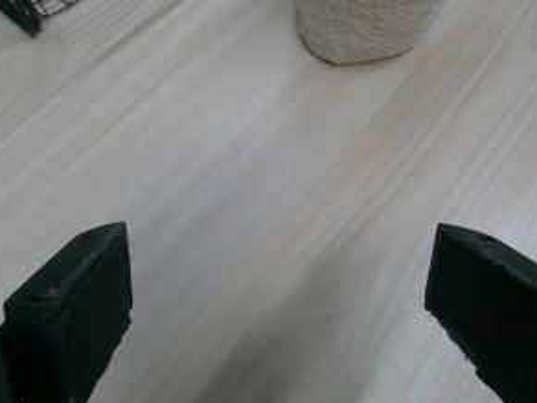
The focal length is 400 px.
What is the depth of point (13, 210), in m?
0.160
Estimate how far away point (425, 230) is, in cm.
15.9
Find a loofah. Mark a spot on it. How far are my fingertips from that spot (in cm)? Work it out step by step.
Where the fingertips would meet: at (278, 247), depth ≈ 11.4 cm
Loofah: at (357, 32), depth ≈ 16.8 cm
Forward = object depth - fingertip depth = 16.8 - 11.4 = 5.4 cm
Right of the fingertips ≈ 3.8 cm
Down from the fingertips ≈ -8.7 cm
Distance = √(forward² + right² + down²) = √(5.4² + 3.8² + (-8.7)²) = 10.9 cm
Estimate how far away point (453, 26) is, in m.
0.198
